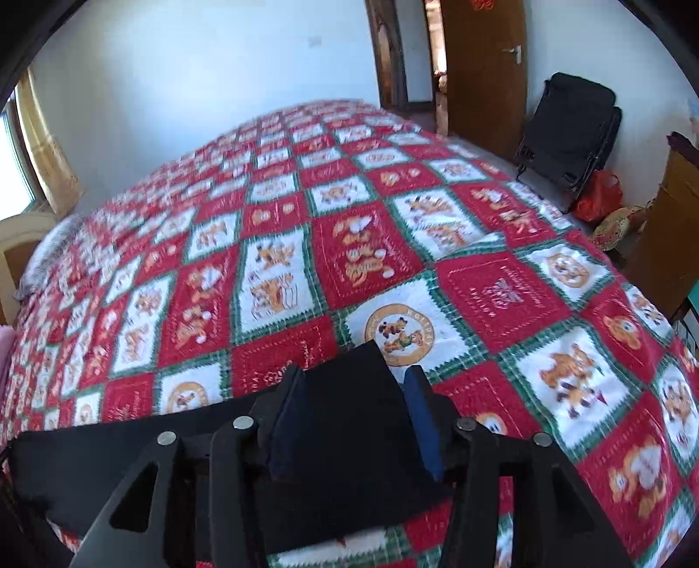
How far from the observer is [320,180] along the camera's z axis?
1.304 ft

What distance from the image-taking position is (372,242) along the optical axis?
0.915 feet

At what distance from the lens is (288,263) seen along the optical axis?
283 mm

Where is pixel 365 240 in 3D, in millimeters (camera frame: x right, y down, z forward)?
(14, -63, 282)

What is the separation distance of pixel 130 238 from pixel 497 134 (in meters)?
2.429

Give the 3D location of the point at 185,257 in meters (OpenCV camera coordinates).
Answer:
(-0.238, -0.061, 0.326)

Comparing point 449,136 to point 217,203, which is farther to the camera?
point 449,136

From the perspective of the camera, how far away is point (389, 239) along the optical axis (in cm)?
27.7

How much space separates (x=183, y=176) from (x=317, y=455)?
0.853 m

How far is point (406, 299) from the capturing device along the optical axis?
0.710 ft

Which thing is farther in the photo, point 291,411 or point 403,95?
point 403,95

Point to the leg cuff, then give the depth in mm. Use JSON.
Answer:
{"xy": [350, 376], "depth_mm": 177}

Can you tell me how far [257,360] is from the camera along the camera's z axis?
211 millimetres

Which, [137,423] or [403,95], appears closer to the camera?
[137,423]

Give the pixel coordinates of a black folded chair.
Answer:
(568, 131)

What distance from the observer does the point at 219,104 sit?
142.3 centimetres

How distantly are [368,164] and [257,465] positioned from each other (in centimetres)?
44.6

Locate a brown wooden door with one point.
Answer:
(485, 66)

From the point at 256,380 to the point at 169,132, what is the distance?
7.424ft

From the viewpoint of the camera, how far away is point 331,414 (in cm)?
16.1
